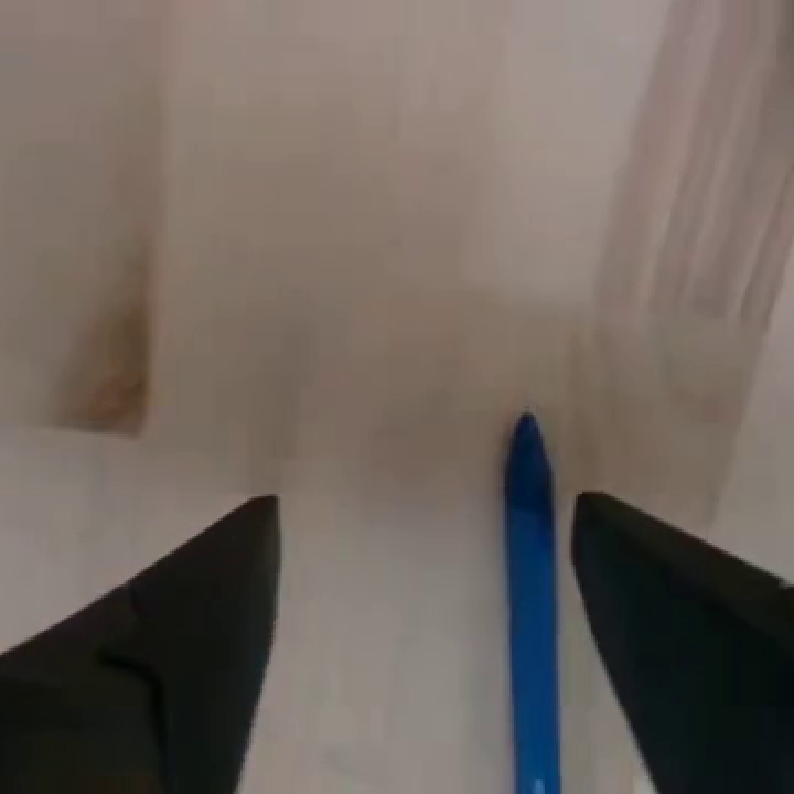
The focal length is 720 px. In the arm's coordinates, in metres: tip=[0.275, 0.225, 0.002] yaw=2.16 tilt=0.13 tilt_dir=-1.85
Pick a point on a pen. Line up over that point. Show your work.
Pen: pixel (534, 618)
Where the gripper would land: (424, 499)
Gap right in the picture ≈ 0.019 m
Gap up in the picture ≈ -0.021 m
Picture right, in the arm's axes = (cos(yaw), sin(yaw)) = (cos(2.16), sin(2.16)) = (-0.556, 0.831)
Picture up, in the arm's axes = (-sin(yaw), cos(yaw)) = (-0.831, -0.556)
Move = gap right × picture right + gap up × picture up = 0.019 × (-0.556, 0.831) + (-0.021) × (-0.831, -0.556) = (0.007, 0.027) m
New position = tip + move = (0.275, 0.225) + (0.007, 0.027) = (0.282, 0.252) m
Distance to move = √(0.007² + 0.027²) = 0.028 m
Already lined up (within 0.02 m)? 0.028 ≥ 0.02, so no
